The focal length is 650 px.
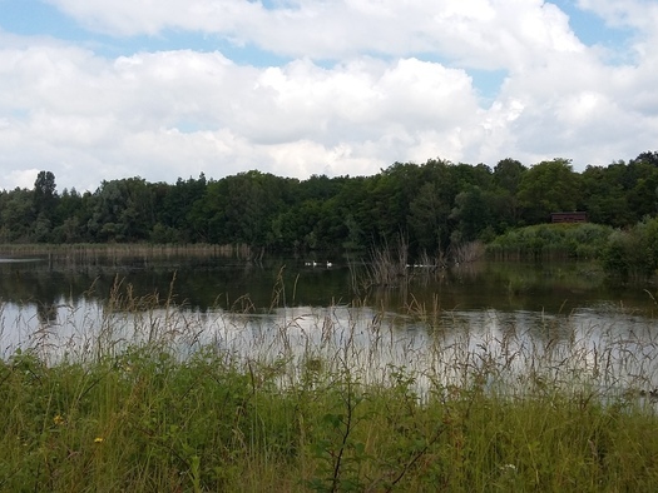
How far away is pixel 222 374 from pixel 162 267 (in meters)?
49.4

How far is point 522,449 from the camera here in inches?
179

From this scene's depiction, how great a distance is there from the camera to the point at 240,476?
12.8ft

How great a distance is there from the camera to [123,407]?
492 centimetres

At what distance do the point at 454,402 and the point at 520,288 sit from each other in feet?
97.0

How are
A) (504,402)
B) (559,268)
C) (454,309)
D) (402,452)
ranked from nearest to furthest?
(402,452) < (504,402) < (454,309) < (559,268)

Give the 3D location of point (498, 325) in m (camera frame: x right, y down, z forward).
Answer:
(4.86, 2.29, 19.04)

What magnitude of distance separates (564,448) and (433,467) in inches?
54.7

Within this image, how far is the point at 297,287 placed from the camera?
1337 inches

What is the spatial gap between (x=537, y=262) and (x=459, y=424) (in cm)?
5552

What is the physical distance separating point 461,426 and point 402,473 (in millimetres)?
1128

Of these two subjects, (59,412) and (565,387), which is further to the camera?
(565,387)

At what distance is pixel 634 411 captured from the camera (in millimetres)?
5574

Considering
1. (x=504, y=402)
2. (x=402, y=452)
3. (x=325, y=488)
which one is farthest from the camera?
(x=504, y=402)

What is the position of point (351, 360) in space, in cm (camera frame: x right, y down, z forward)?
(31, 159, 901)

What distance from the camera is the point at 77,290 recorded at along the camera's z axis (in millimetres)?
31565

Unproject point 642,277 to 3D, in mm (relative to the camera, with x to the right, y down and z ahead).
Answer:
(17874, 1759, 38282)

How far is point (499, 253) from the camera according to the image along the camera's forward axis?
211 feet

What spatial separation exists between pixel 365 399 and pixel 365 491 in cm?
241

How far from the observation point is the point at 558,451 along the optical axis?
15.1 feet

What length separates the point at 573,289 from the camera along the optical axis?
107 ft

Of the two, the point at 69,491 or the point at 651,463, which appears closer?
the point at 69,491

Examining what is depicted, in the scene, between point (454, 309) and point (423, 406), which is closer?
point (423, 406)
